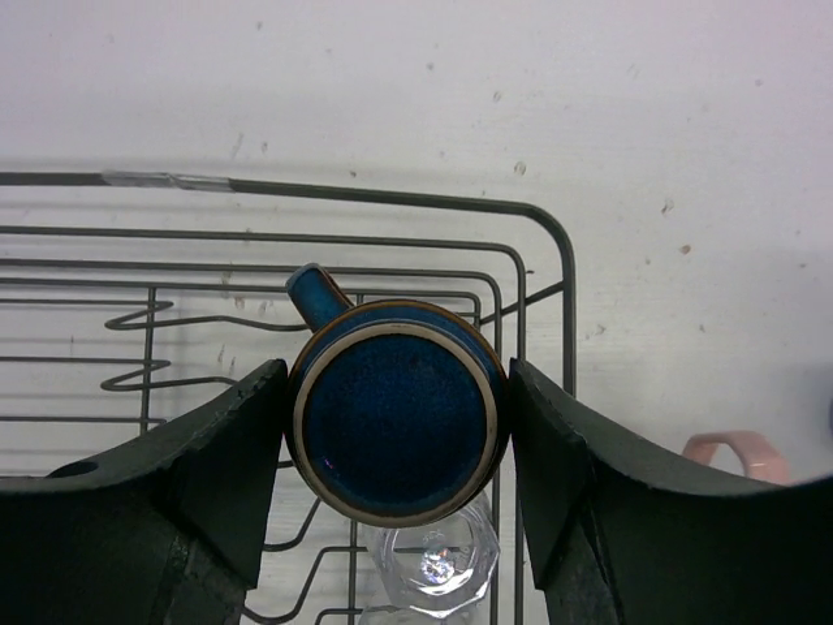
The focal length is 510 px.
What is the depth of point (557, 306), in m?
0.292
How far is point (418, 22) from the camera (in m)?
0.309
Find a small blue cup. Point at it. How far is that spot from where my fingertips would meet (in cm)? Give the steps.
Where the fingertips would meet: at (396, 400), depth ≈ 14.8 cm
Small blue cup: at (397, 422), depth ≈ 12.5 cm
Forward = object depth − fingertip depth = 12.5 − 14.8 = -2.3 cm
Right of the fingertips ≈ 0.2 cm
Down from the fingertips ≈ 0.2 cm
Distance = √(forward² + right² + down²) = √((-2.3)² + 0.2² + 0.2²) = 2.3 cm
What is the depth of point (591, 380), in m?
0.288
